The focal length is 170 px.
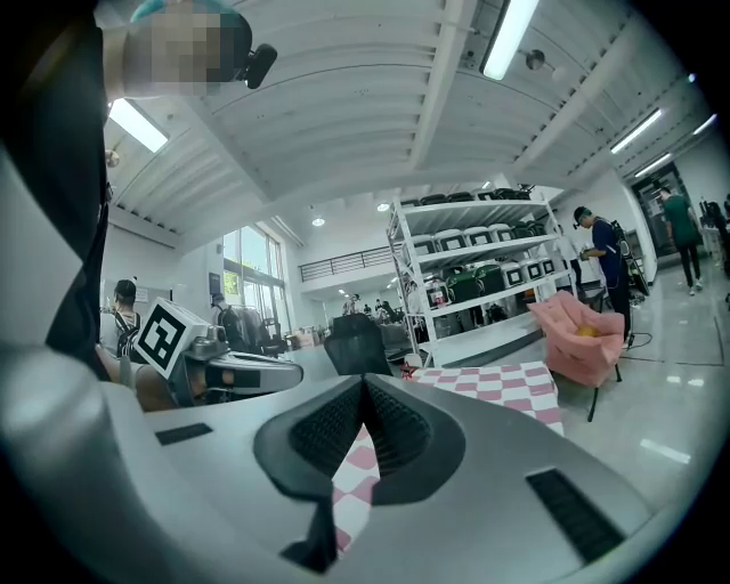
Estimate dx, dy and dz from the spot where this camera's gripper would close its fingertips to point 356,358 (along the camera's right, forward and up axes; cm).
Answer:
(-5.5, 126.4, -51.1)

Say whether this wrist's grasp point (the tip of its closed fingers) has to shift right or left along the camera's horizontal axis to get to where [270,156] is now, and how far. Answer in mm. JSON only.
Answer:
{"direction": "left", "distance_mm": 1000}

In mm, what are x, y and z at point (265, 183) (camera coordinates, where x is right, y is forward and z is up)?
(-1209, 1734, 1323)

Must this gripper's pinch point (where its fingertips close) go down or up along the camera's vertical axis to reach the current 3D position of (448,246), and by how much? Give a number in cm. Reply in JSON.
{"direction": "up", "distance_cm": 44.8}

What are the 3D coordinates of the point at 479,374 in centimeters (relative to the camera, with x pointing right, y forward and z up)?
(48.7, 60.2, -35.3)

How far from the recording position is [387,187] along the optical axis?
2105 millimetres

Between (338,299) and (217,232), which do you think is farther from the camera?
(338,299)

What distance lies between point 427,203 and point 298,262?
5.43m

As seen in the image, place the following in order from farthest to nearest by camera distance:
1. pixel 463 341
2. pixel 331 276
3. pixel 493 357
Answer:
pixel 331 276
pixel 493 357
pixel 463 341

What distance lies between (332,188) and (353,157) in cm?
45.9

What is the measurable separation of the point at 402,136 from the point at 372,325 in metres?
2.12

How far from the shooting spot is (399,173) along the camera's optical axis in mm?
1924

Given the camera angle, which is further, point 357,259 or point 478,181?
point 357,259

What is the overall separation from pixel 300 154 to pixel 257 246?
15.546 feet

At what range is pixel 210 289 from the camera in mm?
2887

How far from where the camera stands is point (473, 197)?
1.48 m

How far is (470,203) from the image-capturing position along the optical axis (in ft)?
4.37

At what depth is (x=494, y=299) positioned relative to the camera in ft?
4.07

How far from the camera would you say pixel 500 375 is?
1.731ft

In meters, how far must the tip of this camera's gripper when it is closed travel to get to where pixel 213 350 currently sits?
0.17

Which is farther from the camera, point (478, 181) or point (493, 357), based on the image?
point (478, 181)

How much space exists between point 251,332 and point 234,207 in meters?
2.74

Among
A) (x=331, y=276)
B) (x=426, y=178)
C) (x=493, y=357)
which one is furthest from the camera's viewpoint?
(x=331, y=276)

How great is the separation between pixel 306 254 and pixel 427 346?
5.44 m

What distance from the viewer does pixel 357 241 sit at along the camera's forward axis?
594.6 cm

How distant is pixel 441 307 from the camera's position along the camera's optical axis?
1.28 meters

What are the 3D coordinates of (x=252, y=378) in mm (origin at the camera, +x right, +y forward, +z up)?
(-115, 149, -91)
